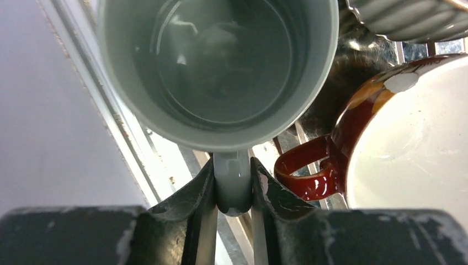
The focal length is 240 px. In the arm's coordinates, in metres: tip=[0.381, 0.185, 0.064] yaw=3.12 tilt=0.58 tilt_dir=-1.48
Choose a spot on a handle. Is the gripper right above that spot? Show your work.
Handle: at (234, 196)
Spot straight below the gripper: (234, 163)
Offset right in the image ≈ 0.003 m
Offset up in the image ≈ 0.000 m
Image right, in the arm's axes = (cos(yaw), sin(yaw)) = (cos(3.12), sin(3.12)) = (-1.000, 0.022)
Image up, in the arm's axes = (-sin(yaw), cos(yaw)) = (-0.022, -1.000)
Move = offset right * image right + offset up * image up = 0.003 * (-1.000, 0.022) + 0.000 * (-0.022, -1.000) = (-0.003, 0.000) m
New position = tip + move = (0.381, 0.185) + (-0.003, 0.000) = (0.378, 0.185) m
Distance to move = sqrt((-0.003)^2 + 0.000^2) = 0.003 m
Lined up (within 0.02 m)? 0.003 < 0.02, so yes
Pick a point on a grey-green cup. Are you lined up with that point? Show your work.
Grey-green cup: at (218, 63)
Spot straight below the gripper: (234, 163)
Offset right in the image ≈ -0.008 m
Offset up in the image ≈ 0.060 m
Image right, in the arm's axes = (cos(yaw), sin(yaw)) = (cos(3.12), sin(3.12)) = (-1.000, 0.022)
Image up, in the arm's axes = (-sin(yaw), cos(yaw)) = (-0.022, -1.000)
Move = offset right * image right + offset up * image up = -0.008 * (-1.000, 0.022) + 0.060 * (-0.022, -1.000) = (0.007, -0.060) m
New position = tip + move = (0.381, 0.185) + (0.007, -0.060) = (0.388, 0.125) m
Distance to move = sqrt(0.007^2 + (-0.060)^2) = 0.060 m
Lined up (within 0.02 m)? 0.060 >= 0.02, so no
